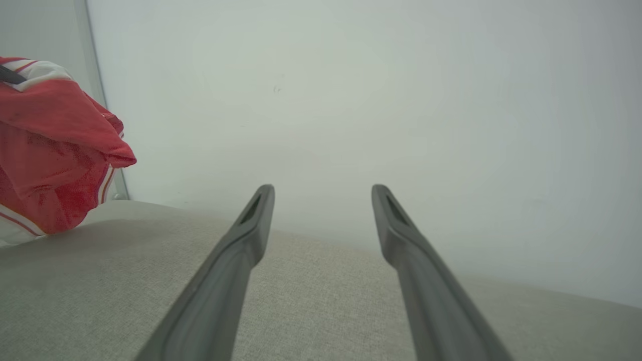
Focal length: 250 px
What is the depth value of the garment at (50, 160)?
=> around 29.6 centimeters
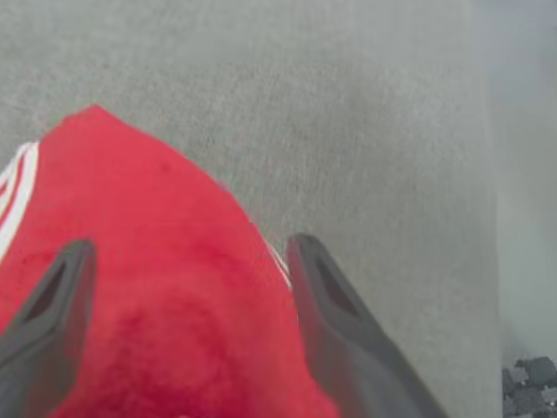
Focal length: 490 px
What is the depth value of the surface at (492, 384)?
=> around 22.7 centimeters
